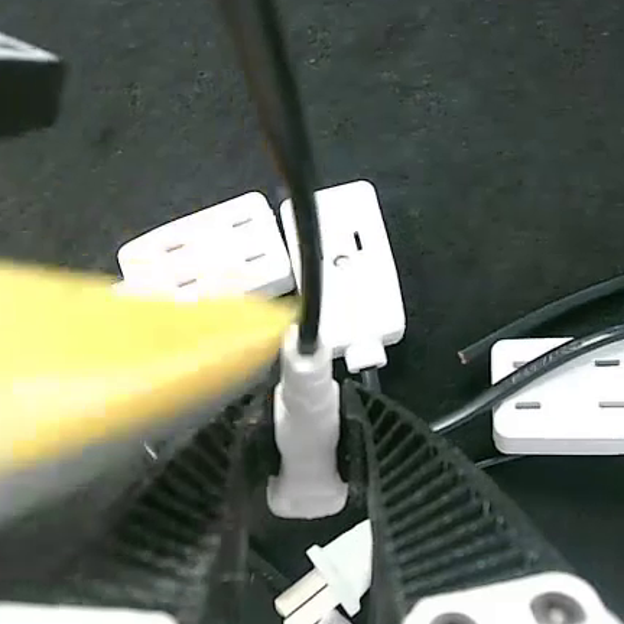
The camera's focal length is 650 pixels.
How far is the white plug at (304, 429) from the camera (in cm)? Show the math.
True size ≈ 1.2 cm
Opposite edges: (274, 428), (339, 432)
Size in the image = sqrt((339 - 274)^2 + (432 - 428)^2) = 65 px
Depth = focal length * true size / size in the image = 650 * 1.2 / 65 = 12.0 cm
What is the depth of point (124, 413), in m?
0.077
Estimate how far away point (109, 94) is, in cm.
22.1
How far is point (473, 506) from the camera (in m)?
0.098
